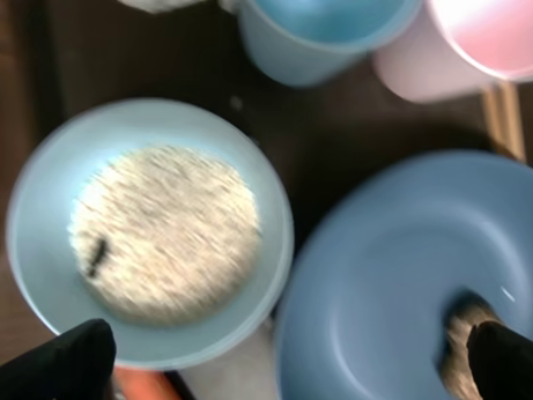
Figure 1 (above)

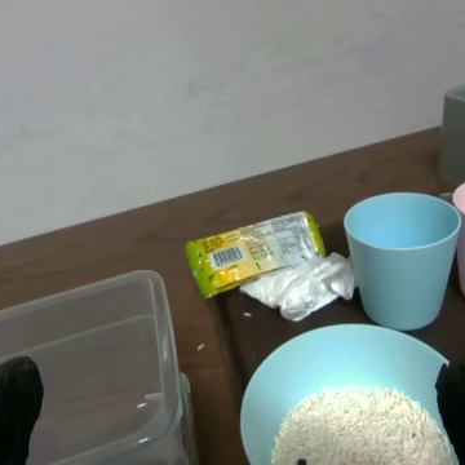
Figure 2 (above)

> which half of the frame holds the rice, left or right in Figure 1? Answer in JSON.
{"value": "left"}
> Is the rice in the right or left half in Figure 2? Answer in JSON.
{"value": "right"}
